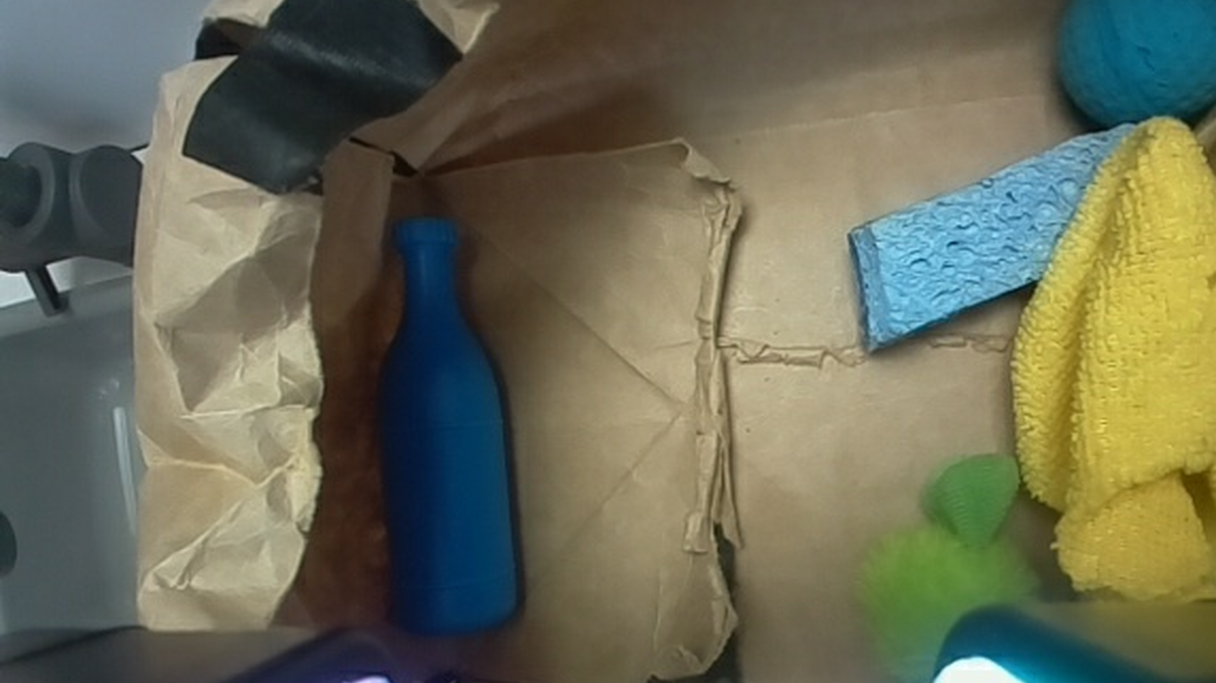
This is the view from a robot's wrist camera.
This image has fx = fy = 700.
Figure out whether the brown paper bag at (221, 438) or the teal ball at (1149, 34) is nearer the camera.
the brown paper bag

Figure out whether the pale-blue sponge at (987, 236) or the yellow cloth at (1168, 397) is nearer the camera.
the yellow cloth

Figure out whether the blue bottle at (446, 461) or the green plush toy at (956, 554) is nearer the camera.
the green plush toy

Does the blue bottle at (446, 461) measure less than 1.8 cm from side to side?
no

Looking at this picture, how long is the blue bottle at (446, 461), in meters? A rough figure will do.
approximately 0.11 m

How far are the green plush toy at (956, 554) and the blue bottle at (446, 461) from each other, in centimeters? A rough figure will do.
approximately 13 cm

